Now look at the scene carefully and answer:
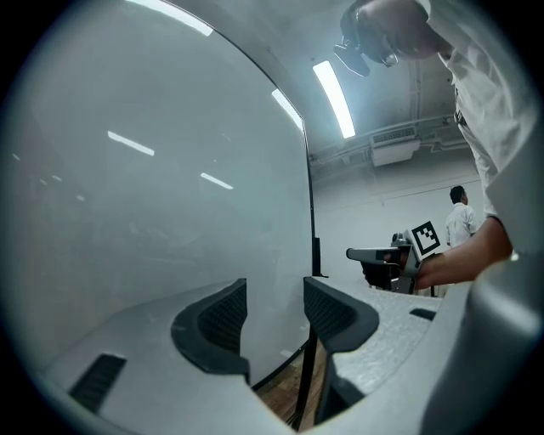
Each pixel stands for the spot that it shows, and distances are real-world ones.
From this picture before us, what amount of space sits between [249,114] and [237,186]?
7.51 inches

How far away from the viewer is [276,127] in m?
0.334

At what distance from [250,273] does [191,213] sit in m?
0.122

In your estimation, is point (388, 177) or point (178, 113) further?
point (388, 177)

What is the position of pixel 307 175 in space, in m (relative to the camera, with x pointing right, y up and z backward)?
(0.122, 0.152, -0.446)

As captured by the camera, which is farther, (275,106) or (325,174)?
(325,174)

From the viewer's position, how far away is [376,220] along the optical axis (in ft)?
7.528

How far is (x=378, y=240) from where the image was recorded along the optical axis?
2.192 meters

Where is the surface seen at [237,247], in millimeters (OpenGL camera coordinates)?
(-53, -45, -180)

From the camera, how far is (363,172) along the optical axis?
2.645m

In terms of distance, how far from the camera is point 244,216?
19.9 cm

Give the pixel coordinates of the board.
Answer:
(127,169)

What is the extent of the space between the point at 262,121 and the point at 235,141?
0.137 m

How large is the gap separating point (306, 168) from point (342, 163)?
3.155 meters

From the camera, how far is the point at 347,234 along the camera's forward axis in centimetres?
264.0

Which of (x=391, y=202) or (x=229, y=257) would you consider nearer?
(x=229, y=257)

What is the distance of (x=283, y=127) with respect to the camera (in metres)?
0.372

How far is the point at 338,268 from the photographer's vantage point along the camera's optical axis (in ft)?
8.434
